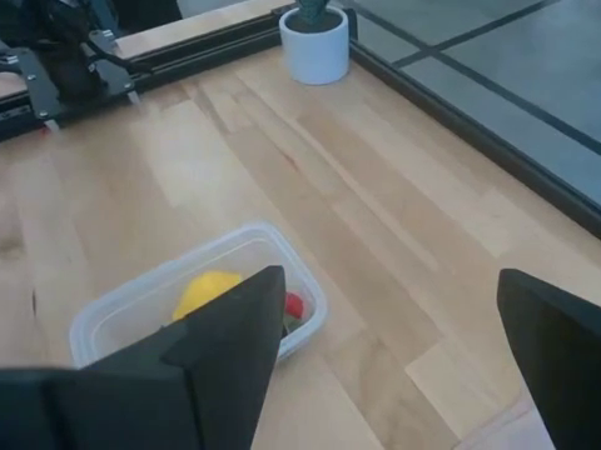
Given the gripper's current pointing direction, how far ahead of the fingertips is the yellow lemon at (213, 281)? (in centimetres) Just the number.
20.4

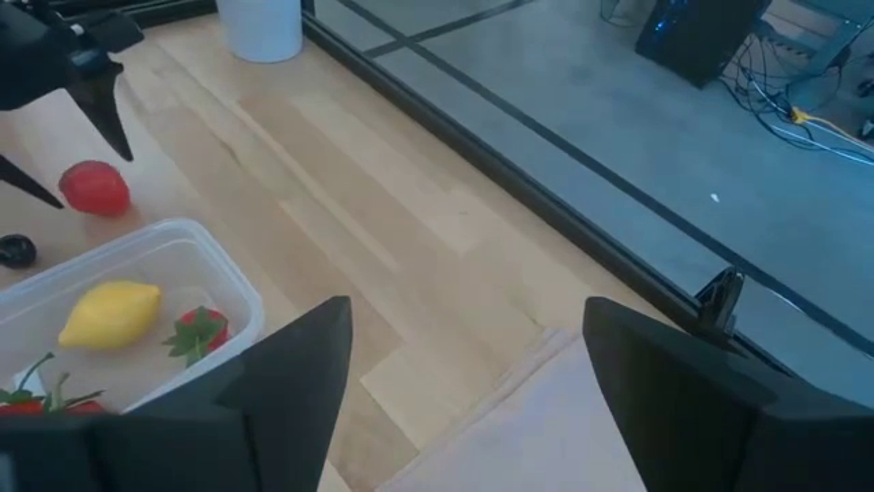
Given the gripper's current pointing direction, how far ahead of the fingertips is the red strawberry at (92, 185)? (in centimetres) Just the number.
25.3

